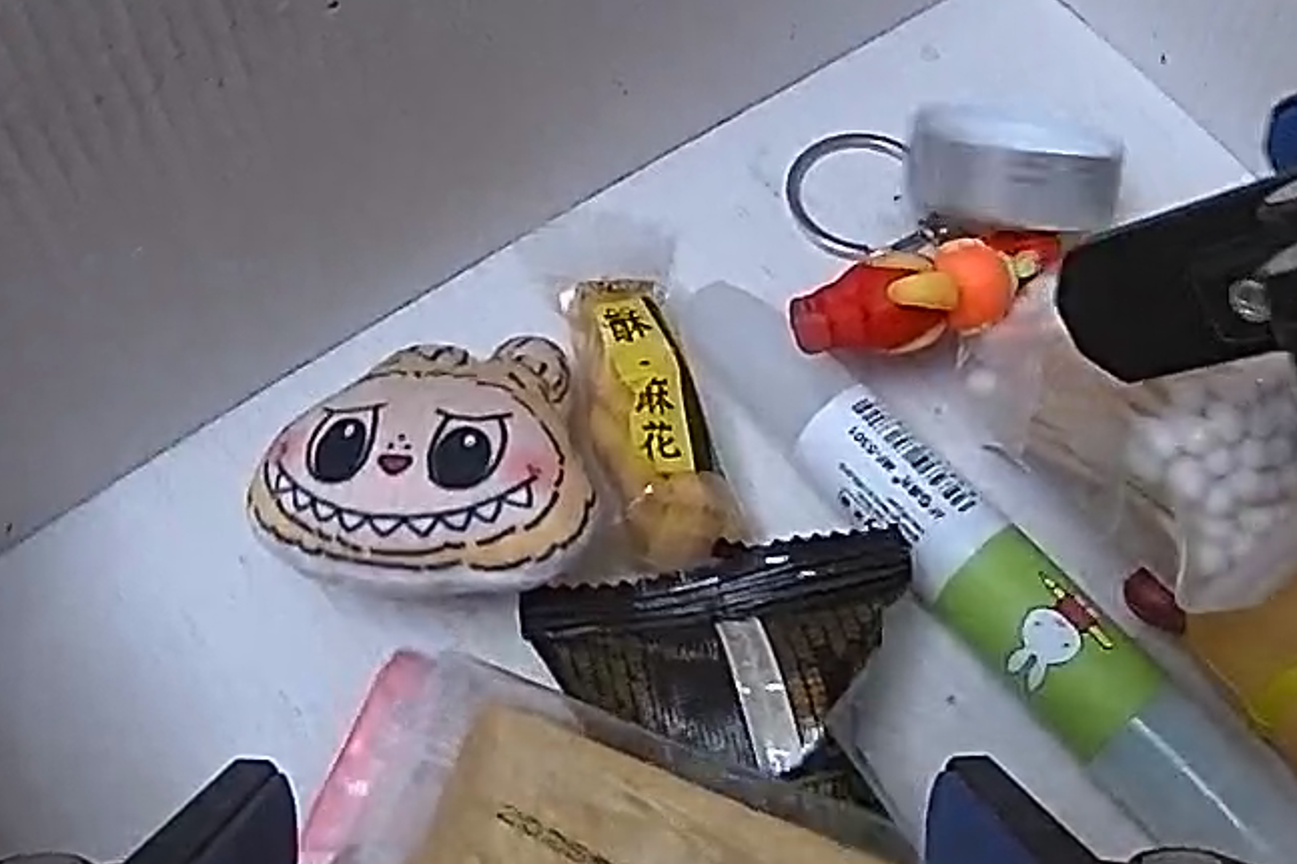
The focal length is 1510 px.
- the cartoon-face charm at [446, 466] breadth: 4.9 cm
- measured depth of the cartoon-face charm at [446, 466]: 21.3 cm
